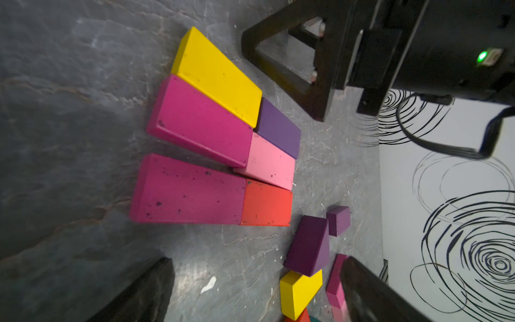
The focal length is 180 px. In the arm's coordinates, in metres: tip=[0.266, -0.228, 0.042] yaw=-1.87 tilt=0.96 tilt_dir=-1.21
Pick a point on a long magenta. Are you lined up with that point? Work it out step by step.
Long magenta: at (189, 191)
Spot straight below the gripper: (214, 246)
Gap right in the picture ≈ -0.026 m
Gap up in the picture ≈ 0.037 m
Picture right, in the arm's axes = (cos(yaw), sin(yaw)) = (cos(-1.87), sin(-1.87)) = (-0.295, -0.956)
Picture up, in the arm's axes = (-sin(yaw), cos(yaw)) = (0.956, -0.295)
Move = gap right × picture right + gap up × picture up = -0.026 × (-0.295, -0.956) + 0.037 × (0.956, -0.295) = (0.043, 0.014) m
New position = tip + move = (0.266, -0.228) + (0.043, 0.014) = (0.309, -0.214) m
Length of the move = √(0.043² + 0.014²) = 0.045 m
Lined up (within 0.02 m)? 0.045 ≥ 0.02, so no
